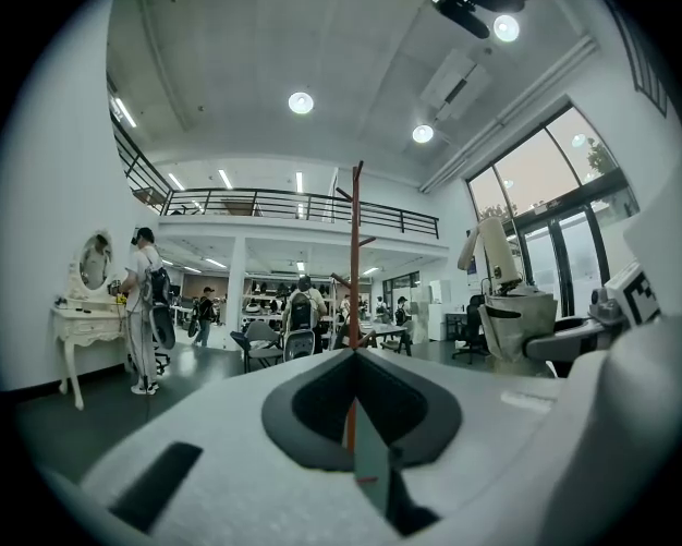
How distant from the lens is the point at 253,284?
3567 mm

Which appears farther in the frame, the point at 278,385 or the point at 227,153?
the point at 227,153

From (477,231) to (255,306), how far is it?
358.7 centimetres

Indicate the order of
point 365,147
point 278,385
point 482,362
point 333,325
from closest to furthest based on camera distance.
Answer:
1. point 278,385
2. point 482,362
3. point 333,325
4. point 365,147

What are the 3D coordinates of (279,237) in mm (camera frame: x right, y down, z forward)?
(-1286, -746, 3286)

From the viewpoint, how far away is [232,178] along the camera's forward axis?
441.4 cm

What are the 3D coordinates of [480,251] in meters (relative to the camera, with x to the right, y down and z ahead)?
(3.390, -0.518, 3.221)

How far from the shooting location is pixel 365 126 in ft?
11.17

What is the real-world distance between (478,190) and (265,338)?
5.77m

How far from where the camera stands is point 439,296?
3.96m

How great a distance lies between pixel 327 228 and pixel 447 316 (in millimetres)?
3689

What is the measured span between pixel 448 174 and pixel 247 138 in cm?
555.2

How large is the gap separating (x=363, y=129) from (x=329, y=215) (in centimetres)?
255.4

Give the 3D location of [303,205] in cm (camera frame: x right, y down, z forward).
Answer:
(-93.1, -165.8, 382.5)

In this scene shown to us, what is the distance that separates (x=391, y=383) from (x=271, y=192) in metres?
4.38

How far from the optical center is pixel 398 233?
12.483 ft

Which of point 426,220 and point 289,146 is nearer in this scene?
point 289,146

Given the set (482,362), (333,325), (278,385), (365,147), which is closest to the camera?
(278,385)

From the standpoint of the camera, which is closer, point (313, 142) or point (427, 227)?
point (313, 142)

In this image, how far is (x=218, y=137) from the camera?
3.02 m

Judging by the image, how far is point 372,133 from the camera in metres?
3.58

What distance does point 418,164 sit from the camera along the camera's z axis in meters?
4.38

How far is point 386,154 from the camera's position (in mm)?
4116
